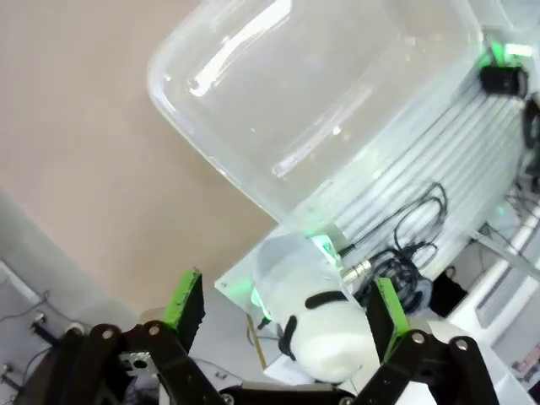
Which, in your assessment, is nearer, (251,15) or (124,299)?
(251,15)

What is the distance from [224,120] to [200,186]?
8.0cm

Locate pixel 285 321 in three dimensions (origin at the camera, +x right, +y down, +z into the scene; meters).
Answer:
(0.022, 0.159, 0.402)

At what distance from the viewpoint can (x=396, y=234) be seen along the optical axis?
0.611 m

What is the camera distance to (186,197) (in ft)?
1.140

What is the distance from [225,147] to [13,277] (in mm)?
1540

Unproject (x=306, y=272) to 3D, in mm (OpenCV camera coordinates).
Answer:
(55, 99, 449)

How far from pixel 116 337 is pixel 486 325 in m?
0.941

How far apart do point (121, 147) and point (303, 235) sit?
13.85 inches

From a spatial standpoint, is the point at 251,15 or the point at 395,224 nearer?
the point at 251,15

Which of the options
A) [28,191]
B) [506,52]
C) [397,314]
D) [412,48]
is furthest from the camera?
[506,52]

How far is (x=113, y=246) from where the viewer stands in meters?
0.345

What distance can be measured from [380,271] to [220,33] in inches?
21.04

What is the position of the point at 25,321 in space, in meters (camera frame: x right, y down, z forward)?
(-1.323, 0.618, 1.191)

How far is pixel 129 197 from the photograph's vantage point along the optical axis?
1.087ft

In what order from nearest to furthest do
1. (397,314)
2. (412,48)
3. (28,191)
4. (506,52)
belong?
(397,314)
(28,191)
(412,48)
(506,52)

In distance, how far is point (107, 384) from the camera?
7.4cm

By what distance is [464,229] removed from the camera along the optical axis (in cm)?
67.2

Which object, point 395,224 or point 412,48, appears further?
point 395,224

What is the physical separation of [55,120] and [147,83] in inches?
4.67

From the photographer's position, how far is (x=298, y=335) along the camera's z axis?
0.364 metres

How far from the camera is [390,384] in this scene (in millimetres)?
71

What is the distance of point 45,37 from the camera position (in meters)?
0.242
